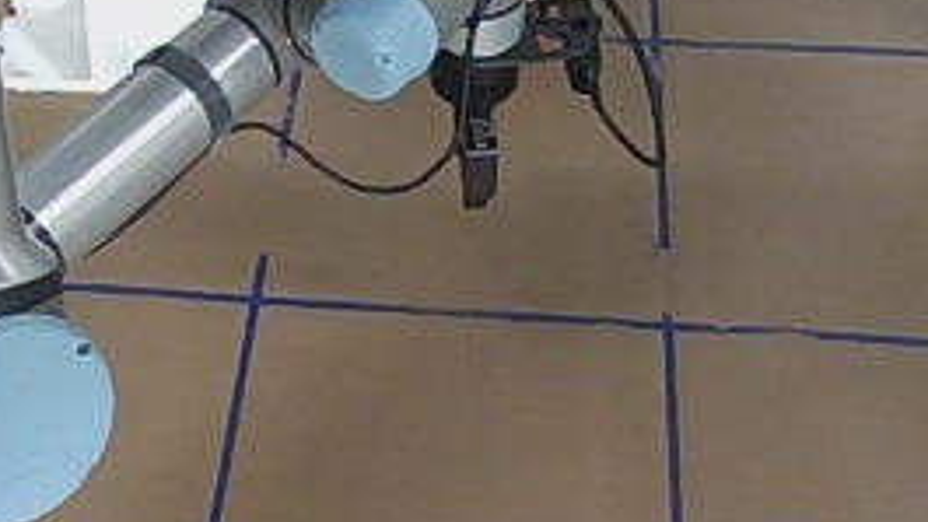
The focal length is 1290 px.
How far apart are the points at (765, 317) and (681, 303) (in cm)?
8.0
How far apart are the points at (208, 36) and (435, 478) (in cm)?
43.8
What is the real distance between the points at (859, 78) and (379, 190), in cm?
55.6
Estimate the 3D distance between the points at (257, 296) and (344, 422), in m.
0.171
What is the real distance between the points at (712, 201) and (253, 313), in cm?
48.1
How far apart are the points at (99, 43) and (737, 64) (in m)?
0.701
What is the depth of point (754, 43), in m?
1.467
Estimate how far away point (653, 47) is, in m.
1.461
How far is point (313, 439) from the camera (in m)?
1.163
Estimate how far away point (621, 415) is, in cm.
118.2
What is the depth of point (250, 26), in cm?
92.2
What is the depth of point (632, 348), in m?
1.223
